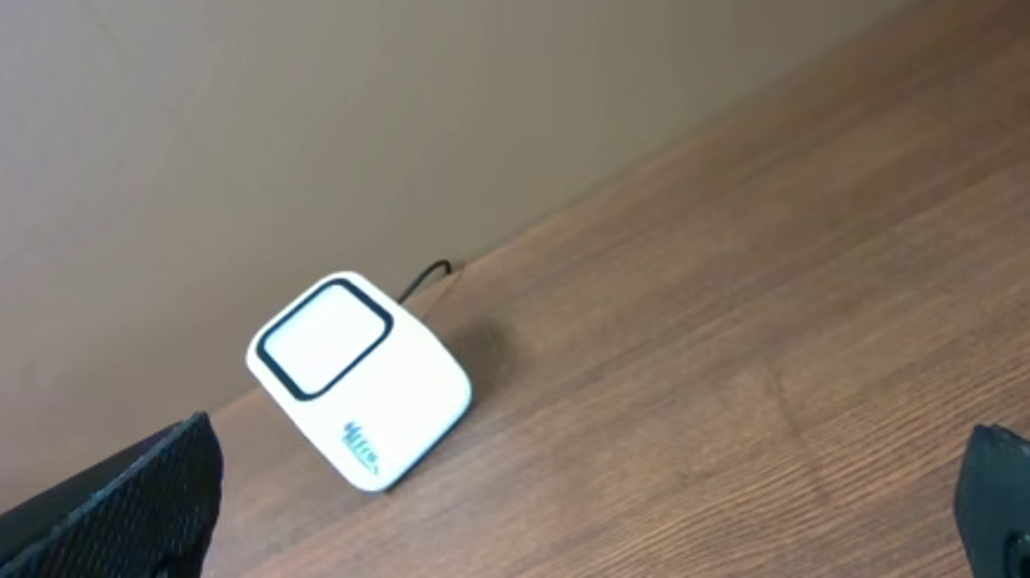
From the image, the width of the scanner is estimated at 0.087 metres.
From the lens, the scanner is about 0.438 metres away.
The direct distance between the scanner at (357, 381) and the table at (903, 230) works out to 0.313 metres.
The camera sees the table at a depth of 0.397 metres.
